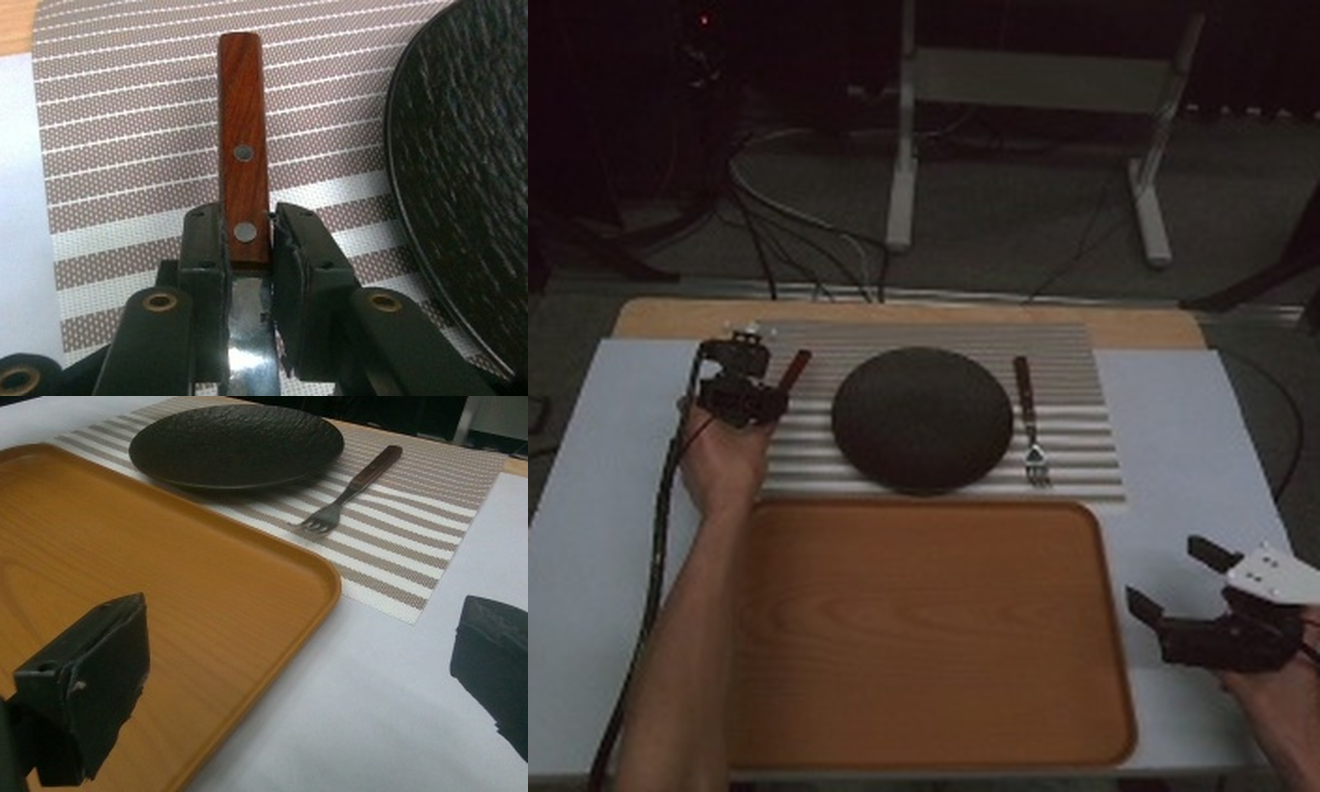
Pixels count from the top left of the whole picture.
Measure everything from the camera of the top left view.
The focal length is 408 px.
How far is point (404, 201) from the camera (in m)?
0.144
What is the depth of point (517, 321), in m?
0.136
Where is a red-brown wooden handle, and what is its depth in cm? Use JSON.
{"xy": [240, 113], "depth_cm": 11.9}
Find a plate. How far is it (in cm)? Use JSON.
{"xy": [504, 188], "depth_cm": 16.0}
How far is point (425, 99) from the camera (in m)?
0.165
